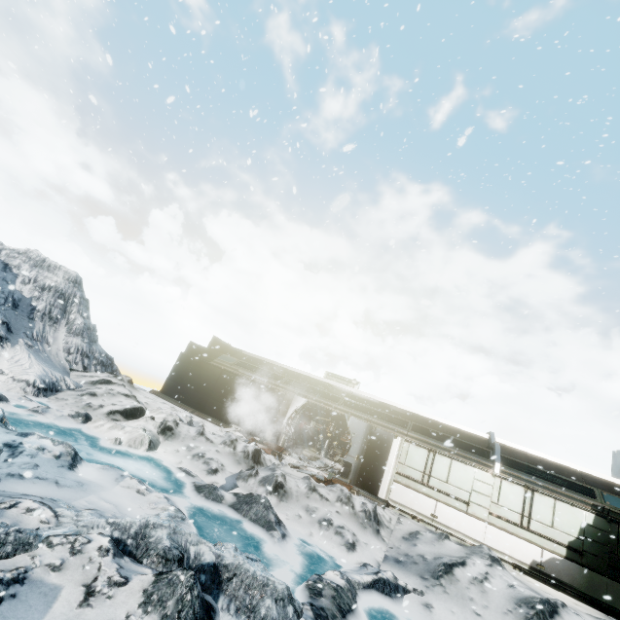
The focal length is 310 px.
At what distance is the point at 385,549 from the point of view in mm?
9709

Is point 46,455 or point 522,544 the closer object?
point 46,455

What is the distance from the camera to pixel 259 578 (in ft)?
16.6

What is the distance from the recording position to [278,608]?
4776 mm

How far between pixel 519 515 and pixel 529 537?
0.71 meters

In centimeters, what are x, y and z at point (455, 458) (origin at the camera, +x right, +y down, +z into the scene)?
(618, 637, 1317)

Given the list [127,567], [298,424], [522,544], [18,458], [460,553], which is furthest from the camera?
[298,424]

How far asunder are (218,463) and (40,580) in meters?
7.64

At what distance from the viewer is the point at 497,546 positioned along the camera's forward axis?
456 inches

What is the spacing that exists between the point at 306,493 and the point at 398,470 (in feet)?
16.6

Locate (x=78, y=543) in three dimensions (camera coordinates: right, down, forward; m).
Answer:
(-3.14, 3.18, 4.19)

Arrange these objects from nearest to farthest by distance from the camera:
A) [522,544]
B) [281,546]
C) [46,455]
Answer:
[46,455] → [281,546] → [522,544]

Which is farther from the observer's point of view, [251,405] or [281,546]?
[251,405]

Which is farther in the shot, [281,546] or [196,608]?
[281,546]

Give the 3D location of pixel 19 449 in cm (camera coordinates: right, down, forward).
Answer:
(-614, 298, 656)

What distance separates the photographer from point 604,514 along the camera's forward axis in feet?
37.1

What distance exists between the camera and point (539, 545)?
11.3 m

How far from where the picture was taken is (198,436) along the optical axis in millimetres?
12274

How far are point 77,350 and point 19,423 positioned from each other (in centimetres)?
873

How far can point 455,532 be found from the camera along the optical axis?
1212cm

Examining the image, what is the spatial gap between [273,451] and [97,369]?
37.0 ft

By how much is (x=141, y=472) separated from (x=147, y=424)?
8.58 feet

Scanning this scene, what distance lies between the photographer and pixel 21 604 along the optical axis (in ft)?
10.8
